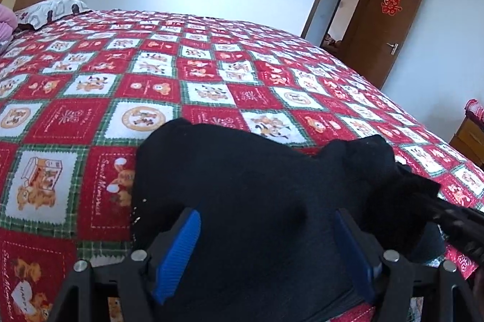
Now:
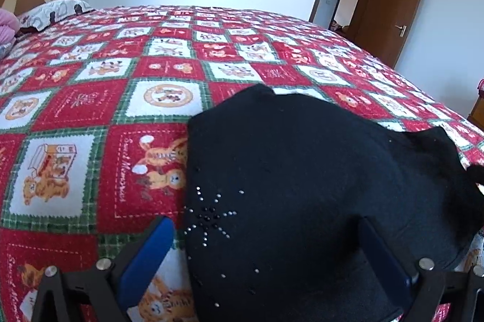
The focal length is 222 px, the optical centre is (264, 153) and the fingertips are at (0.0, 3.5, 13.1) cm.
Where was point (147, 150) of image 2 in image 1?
[120, 171]
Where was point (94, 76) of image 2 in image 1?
[80, 92]
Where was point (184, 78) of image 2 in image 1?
[161, 100]
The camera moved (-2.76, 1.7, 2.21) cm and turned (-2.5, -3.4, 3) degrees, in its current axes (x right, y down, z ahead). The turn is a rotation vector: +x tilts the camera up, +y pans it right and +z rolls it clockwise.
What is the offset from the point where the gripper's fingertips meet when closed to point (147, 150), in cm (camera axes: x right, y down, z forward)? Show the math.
Match in image 1: (120, 171)
Lens distortion: too large to triangulate
Depth by eye: about 14.8 cm
Right of the camera: about -8.6 cm
Down from the camera: about -0.3 cm
From the fingertips = (right, down, depth) - fingertips = (-8.6, -0.3, 14.8) - (0.0, 3.5, 13.1) = (-8.6, -3.8, 1.7) cm
Would the fingertips close on that exact spot? no
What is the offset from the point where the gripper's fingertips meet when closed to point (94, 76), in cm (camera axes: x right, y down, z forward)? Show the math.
Match in image 1: (80, 92)
Lens distortion: too large to triangulate
Depth by eye: about 20.6 cm
Right of the camera: about -21.5 cm
Down from the camera: about -9.8 cm
From the fingertips = (right, down, depth) - fingertips = (-21.5, -9.8, 20.6) - (0.0, 3.5, 13.1) = (-21.5, -13.3, 7.5) cm
Would the fingertips close on that exact spot? no
